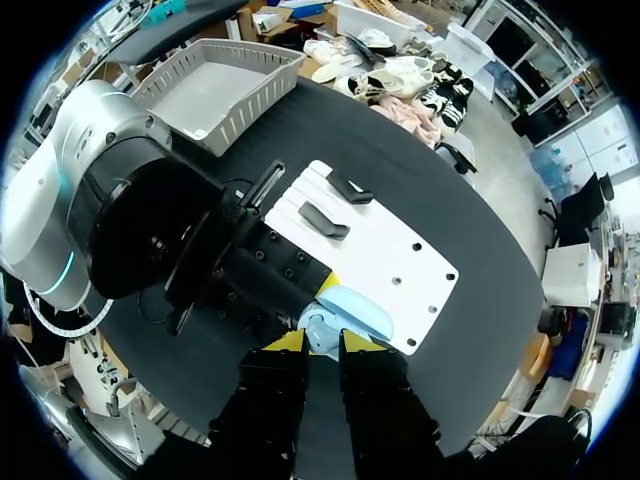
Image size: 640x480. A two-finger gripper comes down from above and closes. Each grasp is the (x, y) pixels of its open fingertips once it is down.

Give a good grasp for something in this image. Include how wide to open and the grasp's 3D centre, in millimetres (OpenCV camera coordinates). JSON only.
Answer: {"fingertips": [[312, 237], [330, 212]], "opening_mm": 43, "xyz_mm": [-3, -35, 280]}

